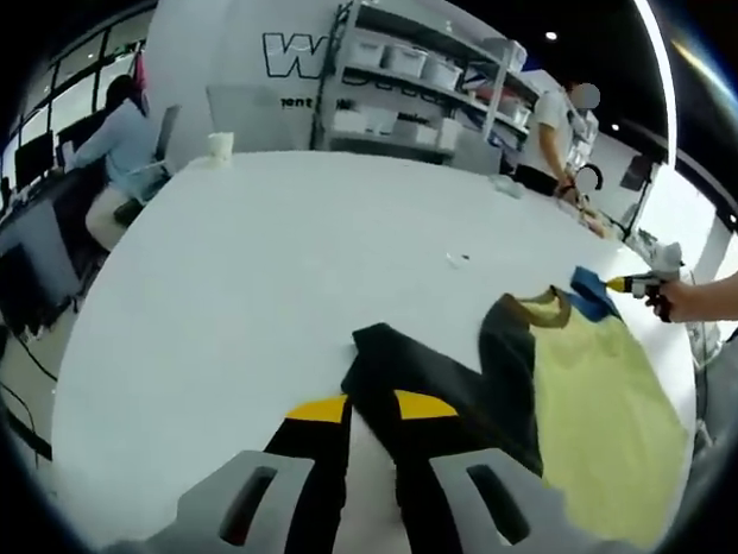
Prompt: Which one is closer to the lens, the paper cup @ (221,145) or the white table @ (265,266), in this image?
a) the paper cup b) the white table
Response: b

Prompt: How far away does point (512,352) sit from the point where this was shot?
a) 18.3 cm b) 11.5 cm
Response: a

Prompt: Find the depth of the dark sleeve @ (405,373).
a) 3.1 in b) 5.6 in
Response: b

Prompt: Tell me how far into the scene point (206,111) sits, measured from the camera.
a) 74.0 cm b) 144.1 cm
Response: b

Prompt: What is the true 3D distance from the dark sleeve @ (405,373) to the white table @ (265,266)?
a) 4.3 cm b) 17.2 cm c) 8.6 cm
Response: b

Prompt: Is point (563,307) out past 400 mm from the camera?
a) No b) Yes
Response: a

